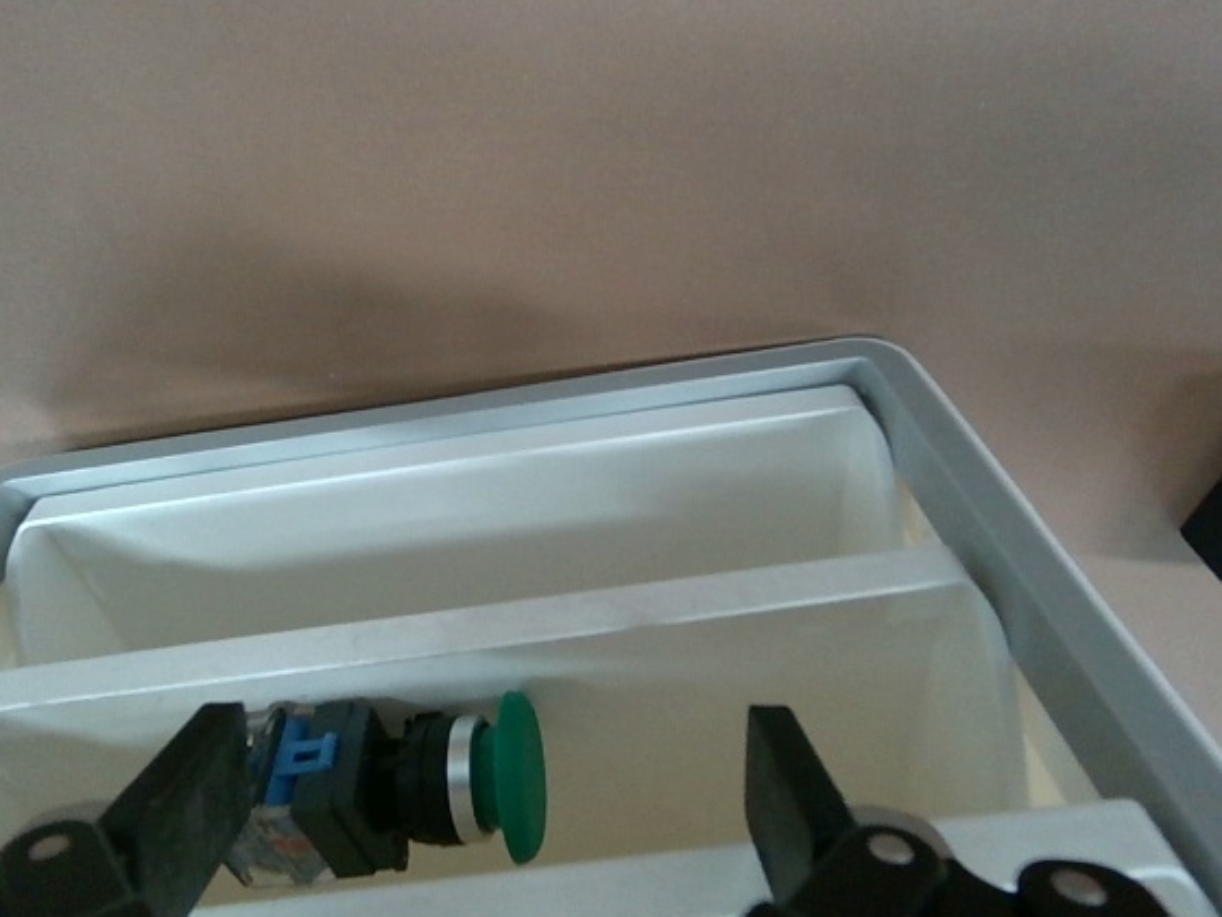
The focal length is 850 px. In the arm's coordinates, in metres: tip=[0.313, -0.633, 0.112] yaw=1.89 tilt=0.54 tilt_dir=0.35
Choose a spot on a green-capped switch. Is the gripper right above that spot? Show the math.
Green-capped switch: pixel (417, 782)
Where the gripper would land: (499, 623)
Error right in the picture ≈ -0.020 m
Error up in the picture ≈ -0.029 m
Picture right, in the arm's axes = (cos(yaw), sin(yaw)) = (cos(1.89), sin(1.89)) = (-0.314, 0.949)
Picture up, in the arm's axes = (-sin(yaw), cos(yaw)) = (-0.949, -0.314)
Move = error right · picture right + error up · picture up = -0.020 · (-0.314, 0.949) + (-0.029) · (-0.949, -0.314) = (0.034, -0.010) m
New position = tip + move = (0.313, -0.633) + (0.034, -0.010) = (0.347, -0.643) m
Distance to move = √(0.034² + (-0.010)²) = 0.035 m
Lined up (within 0.02 m)? 0.035 ≥ 0.02, so no
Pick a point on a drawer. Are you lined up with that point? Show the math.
Drawer: pixel (500, 632)
Where the gripper would land: (499, 623)
Error right in the picture ≈ 0.000 m
Error up in the picture ≈ -0.004 m
Picture right, in the arm's axes = (cos(yaw), sin(yaw)) = (cos(1.89), sin(1.89)) = (-0.314, 0.949)
Picture up, in the arm's axes = (-sin(yaw), cos(yaw)) = (-0.949, -0.314)
Move = error right · picture right + error up · picture up = 0.000 · (-0.314, 0.949) + (-0.004) · (-0.949, -0.314) = (0.004, 0.001) m
New position = tip + move = (0.313, -0.633) + (0.004, 0.001) = (0.317, -0.632) m
Distance to move = √(0.004² + 0.001²) = 0.004 m
Lined up (within 0.02 m)? 0.004 < 0.02, so yes
